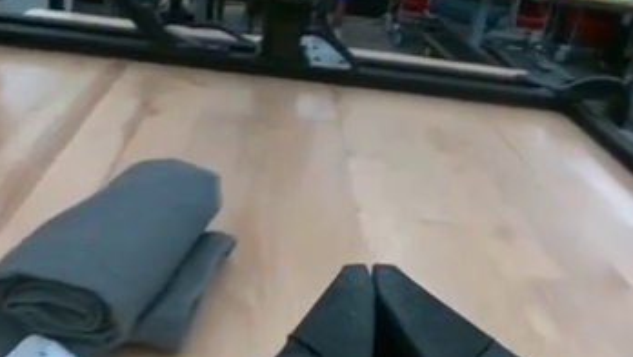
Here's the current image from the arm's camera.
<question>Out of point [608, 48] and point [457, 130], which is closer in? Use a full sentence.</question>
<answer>In the depth comparison of point [608, 48] and point [457, 130], the closer one is point [457, 130].</answer>
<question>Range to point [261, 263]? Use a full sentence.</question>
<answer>Point [261, 263] is at a depth of 37.3 centimeters.</answer>
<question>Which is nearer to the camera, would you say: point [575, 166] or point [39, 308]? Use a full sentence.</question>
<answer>The nearer to the camera, of point [575, 166] and point [39, 308], is point [39, 308].</answer>
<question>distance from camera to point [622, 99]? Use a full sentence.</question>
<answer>Point [622, 99] has a depth from the camera of 74.7 centimeters.</answer>
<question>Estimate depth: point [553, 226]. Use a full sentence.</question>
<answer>Point [553, 226] lies at roughly 46.7 centimeters from the camera.</answer>
